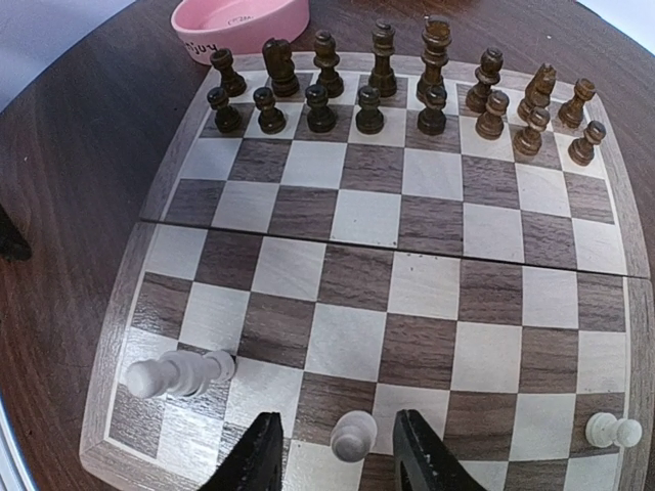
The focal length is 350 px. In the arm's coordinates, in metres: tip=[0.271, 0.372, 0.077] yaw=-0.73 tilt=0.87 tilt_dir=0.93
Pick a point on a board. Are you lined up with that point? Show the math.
Board: pixel (451, 276)
Spot straight below the gripper: (337, 428)
Error right in the image ~ 0.046 m
Error up in the image ~ 0.059 m
Image right, in the arm's axes = (cos(yaw), sin(yaw)) = (cos(-0.73), sin(-0.73)) = (0.745, -0.667)
Image up, in the arm's axes = (-sin(yaw), cos(yaw)) = (0.667, 0.745)
Move = error right * image right + error up * image up = 0.046 * (0.745, -0.667) + 0.059 * (0.667, 0.745) = (0.074, 0.013) m
Target = tip + move = (0.271, 0.372) + (0.074, 0.013) = (0.345, 0.385) m
Length of the move = sqrt(0.074**2 + 0.013**2) = 0.075 m
Lined up (within 0.02 m)? 0.075 >= 0.02, so no
